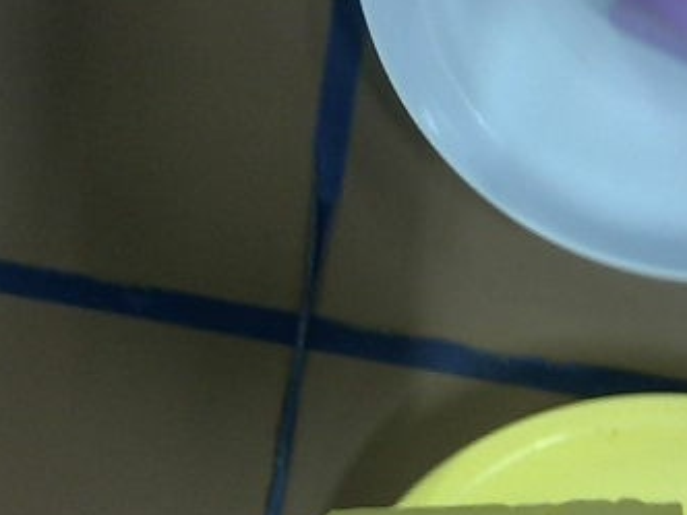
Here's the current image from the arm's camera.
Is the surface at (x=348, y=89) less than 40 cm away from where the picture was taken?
Yes
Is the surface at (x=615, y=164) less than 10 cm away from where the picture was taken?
No
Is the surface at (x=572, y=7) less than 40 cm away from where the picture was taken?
Yes
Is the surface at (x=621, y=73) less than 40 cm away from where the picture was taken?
Yes
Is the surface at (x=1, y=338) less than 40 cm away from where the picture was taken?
Yes
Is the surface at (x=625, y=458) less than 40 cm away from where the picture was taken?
Yes
